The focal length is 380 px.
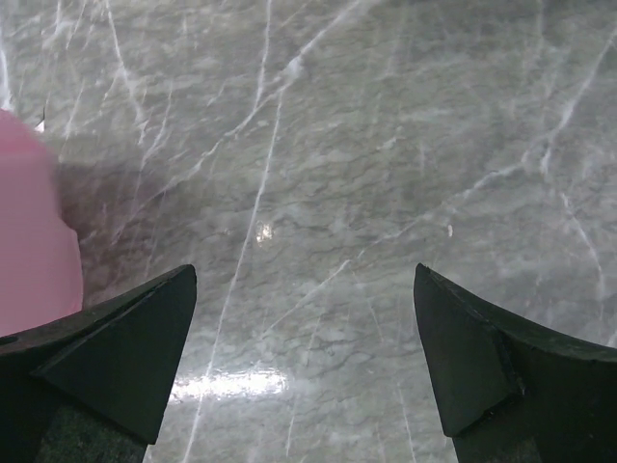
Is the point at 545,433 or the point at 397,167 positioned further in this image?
the point at 397,167

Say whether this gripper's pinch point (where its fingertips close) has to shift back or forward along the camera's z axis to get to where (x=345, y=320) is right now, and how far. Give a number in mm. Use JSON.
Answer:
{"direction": "forward", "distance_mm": 149}

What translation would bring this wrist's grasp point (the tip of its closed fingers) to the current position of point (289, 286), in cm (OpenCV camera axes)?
(-1.6, 2.7, 15.5)

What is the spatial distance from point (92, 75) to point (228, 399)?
0.305 m

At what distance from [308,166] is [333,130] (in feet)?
0.118

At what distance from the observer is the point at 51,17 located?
1.129ft

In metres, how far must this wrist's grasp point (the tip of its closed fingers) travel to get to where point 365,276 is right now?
0.158

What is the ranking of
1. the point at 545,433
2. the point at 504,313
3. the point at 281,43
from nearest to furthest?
the point at 545,433
the point at 504,313
the point at 281,43

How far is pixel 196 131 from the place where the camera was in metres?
0.322

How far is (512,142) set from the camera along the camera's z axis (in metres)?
0.298

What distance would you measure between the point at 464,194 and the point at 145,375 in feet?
0.859

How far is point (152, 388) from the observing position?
11.2cm

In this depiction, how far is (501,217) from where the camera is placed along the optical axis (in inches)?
11.57

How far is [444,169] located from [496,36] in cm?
11.9

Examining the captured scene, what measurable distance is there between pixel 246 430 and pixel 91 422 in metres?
0.245

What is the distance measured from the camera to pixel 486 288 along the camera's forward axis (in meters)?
0.291

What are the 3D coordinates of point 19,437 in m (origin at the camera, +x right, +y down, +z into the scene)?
(-0.052, 0.036, 0.066)

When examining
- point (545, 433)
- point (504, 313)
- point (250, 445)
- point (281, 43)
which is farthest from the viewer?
point (281, 43)

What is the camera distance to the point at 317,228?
30.6cm

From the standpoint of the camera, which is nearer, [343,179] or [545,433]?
[545,433]

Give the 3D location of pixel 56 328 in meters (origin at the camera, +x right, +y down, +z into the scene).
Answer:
(-0.060, 0.023, 0.087)

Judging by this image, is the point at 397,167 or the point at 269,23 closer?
the point at 397,167

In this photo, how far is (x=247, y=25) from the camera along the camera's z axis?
32.6cm

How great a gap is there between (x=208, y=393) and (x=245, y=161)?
19.0 cm

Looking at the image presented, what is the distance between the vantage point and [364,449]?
11.36 inches

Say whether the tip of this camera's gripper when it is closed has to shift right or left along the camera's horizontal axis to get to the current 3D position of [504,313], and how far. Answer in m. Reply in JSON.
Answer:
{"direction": "right", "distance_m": 0.053}

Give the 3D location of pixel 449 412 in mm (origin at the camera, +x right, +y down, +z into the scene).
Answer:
(39, 53, 109)
